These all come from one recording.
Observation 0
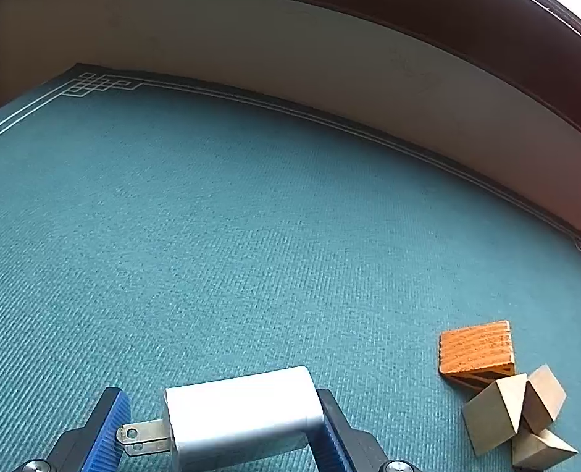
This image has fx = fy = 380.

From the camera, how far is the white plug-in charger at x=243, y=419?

3.4 inches

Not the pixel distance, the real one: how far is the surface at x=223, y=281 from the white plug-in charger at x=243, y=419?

4.0 inches

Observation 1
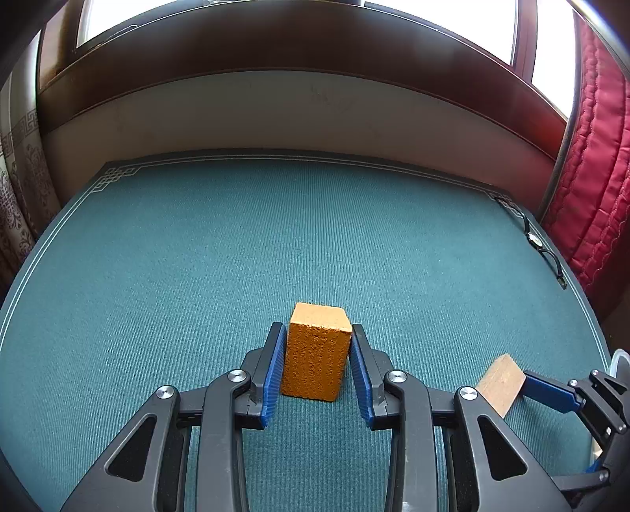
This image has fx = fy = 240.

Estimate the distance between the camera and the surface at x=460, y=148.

12.3 inches

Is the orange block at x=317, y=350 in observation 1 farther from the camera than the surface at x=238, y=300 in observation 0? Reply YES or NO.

NO

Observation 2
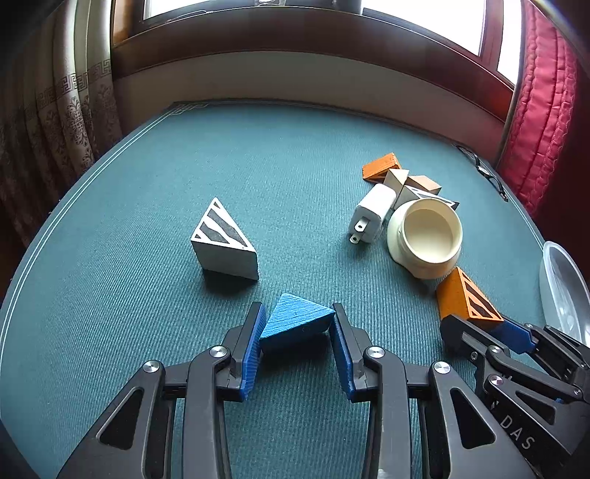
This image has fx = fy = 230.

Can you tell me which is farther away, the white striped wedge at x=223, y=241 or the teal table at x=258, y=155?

the teal table

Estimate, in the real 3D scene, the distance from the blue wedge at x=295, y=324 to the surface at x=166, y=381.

2.4 inches

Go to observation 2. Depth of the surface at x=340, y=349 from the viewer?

3.4 inches

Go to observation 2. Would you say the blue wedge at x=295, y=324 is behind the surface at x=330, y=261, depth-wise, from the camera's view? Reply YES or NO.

NO

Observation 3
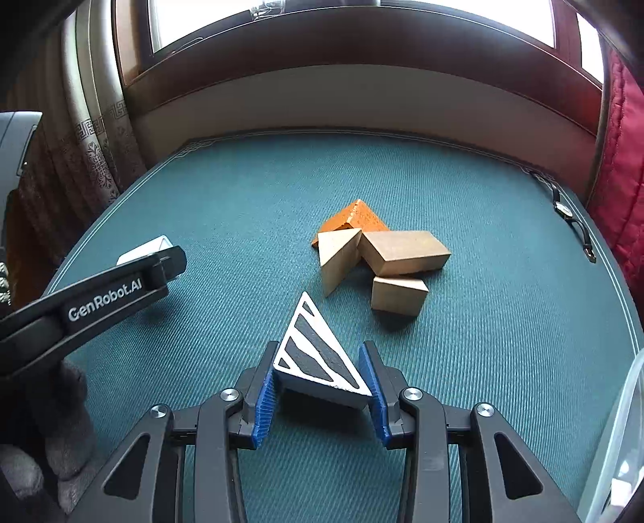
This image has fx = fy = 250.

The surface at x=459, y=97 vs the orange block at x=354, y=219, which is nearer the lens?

the orange block at x=354, y=219

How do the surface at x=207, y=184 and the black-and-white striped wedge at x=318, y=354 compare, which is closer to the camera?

the black-and-white striped wedge at x=318, y=354

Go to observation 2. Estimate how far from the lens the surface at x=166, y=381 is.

2.5 inches

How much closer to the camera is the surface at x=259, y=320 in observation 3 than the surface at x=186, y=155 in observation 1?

5.3 inches

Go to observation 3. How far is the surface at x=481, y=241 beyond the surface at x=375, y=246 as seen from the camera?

1.6 inches

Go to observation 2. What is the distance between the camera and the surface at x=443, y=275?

5.6 inches

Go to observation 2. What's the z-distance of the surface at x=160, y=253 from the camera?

5.7 inches

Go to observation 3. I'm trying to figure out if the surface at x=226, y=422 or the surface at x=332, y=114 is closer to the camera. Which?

the surface at x=226, y=422

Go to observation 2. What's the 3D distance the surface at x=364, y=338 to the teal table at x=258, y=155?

8.7 inches

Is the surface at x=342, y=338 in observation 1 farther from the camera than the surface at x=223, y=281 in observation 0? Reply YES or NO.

NO

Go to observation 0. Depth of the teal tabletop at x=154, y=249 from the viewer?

7.4 inches

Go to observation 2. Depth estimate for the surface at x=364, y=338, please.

3.5 inches

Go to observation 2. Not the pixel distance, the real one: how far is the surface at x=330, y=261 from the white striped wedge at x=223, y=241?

2.9 inches

